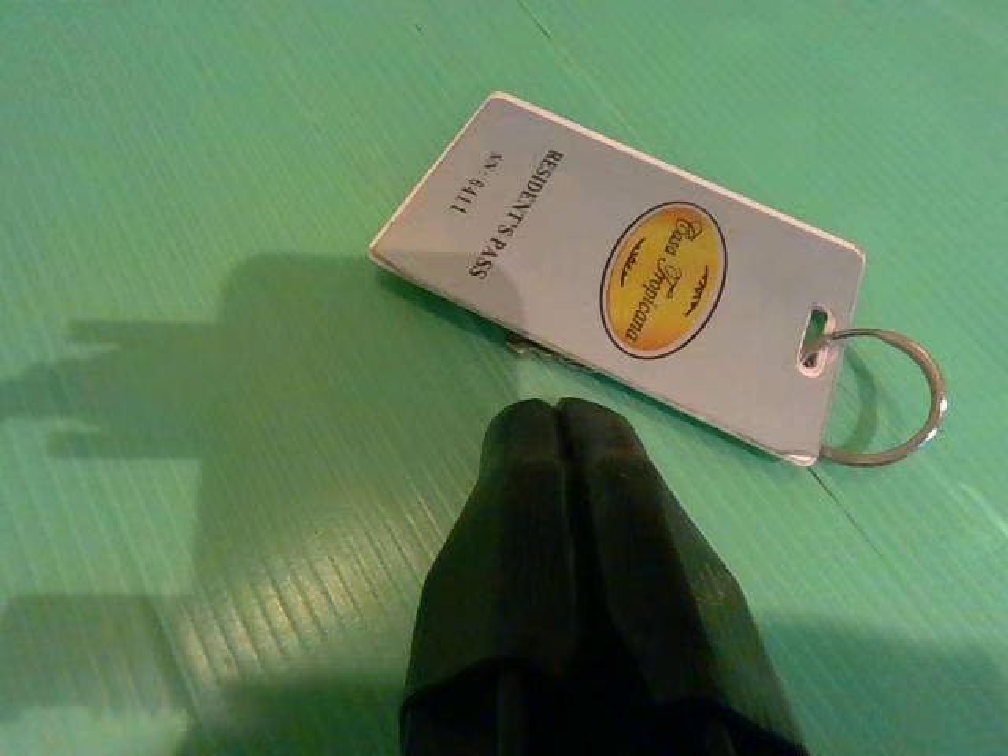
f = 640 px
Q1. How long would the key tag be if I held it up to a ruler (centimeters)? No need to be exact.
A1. About 10cm

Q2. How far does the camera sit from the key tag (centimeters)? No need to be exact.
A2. About 11cm

